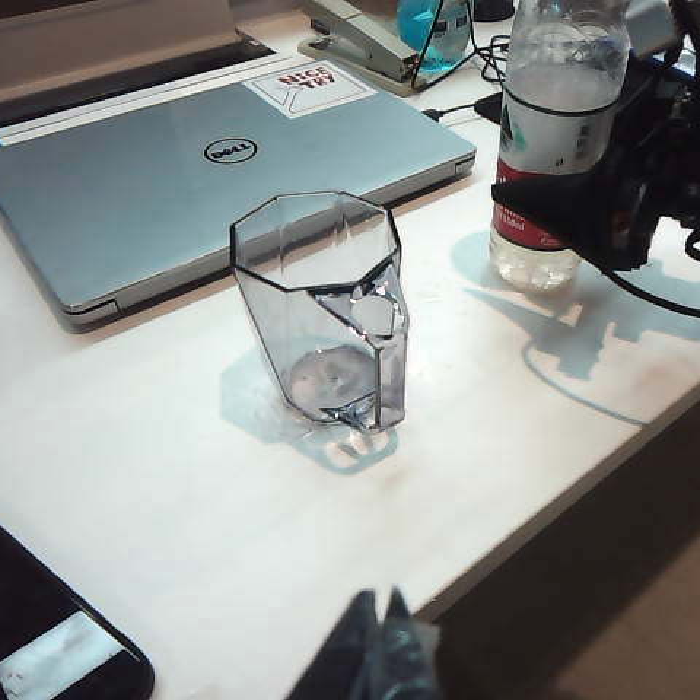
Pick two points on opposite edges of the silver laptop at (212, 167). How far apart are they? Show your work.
Actual size ~ 32.0 cm
Opposite edges: (19, 247), (388, 95)
Apparent size = sqrt((388 - 19)**2 + (247 - 95)**2) = 399 px
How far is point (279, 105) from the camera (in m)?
0.57
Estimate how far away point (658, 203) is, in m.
0.34
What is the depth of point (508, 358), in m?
0.40
